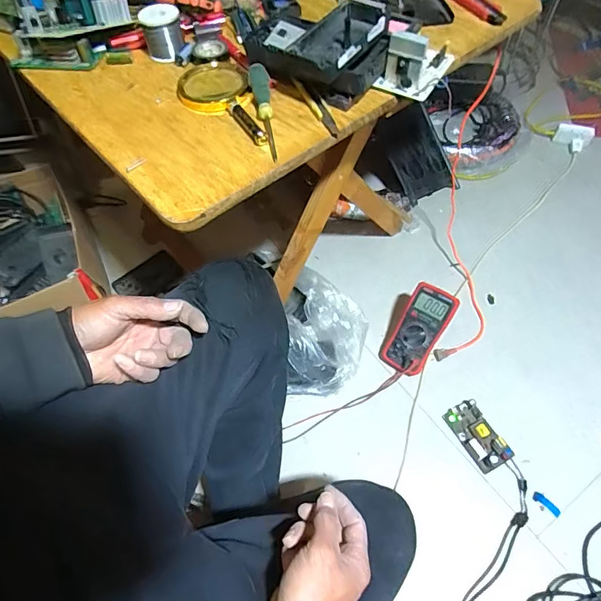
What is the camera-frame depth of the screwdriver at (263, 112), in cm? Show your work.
Edge pixels: (263, 65), (272, 158)
Real size across the view ≈ 11.2 cm
Size in pixels = √((272 - 263)² + (158 - 65)²) = 93 px
Focal length ≈ 430 px
Distance from the camera = focal length × real size / size in pixels = 430 × 11.2 / 93 = 51.8 cm
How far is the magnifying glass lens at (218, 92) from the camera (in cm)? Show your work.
Edge pixels: (176, 88), (249, 88)
Real size across the view ≈ 9.3 cm
Size in pixels = 249 - 176 = 73 px
Distance from the camera = focal length × real size / size in pixels = 430 × 9.3 / 73 = 54.8 cm
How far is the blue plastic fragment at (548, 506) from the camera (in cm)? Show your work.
Edge pixels: (533, 493), (560, 515)
Real size across the view ≈ 6.2 cm
Size in pixels = √((560 - 533)² + (515 - 493)²) = 35 px
Distance from the camera = focal length × real size / size in pixels = 430 × 6.2 / 35 = 76.2 cm
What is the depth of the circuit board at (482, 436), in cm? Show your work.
Edge pixels: (455, 405), (500, 466)
Real size across the view ≈ 14.6 cm
Size in pixels = √((500 - 455)² + (466 - 405)²) = 76 px
Distance from the camera = focal length × real size / size in pixels = 430 × 14.6 / 76 = 82.6 cm
